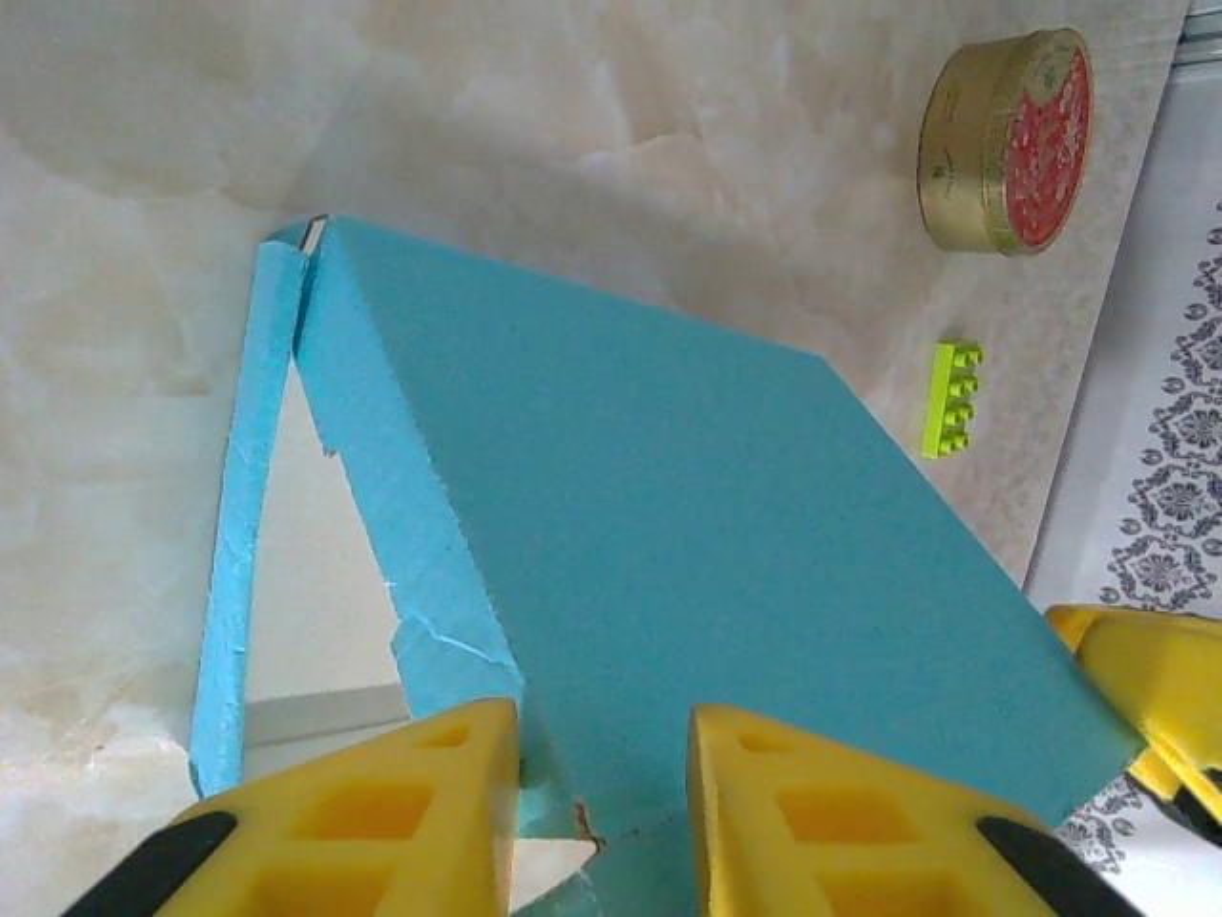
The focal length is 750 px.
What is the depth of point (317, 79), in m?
0.17
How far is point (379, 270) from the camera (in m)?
0.15
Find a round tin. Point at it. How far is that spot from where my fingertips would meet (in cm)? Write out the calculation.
Where the fingertips would meet: at (604, 739), depth ≈ 9.4 cm
Round tin: at (1007, 115), depth ≈ 31.7 cm
Forward = object depth - fingertip depth = 31.7 - 9.4 = 22.3 cm
Right of the fingertips ≈ 17.3 cm
Down from the fingertips ≈ -18.3 cm
Straight-line distance = √(forward² + right² + down²) = √(22.3² + 17.3² + (-18.3)²) = 33.6 cm
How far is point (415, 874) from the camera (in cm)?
5.6
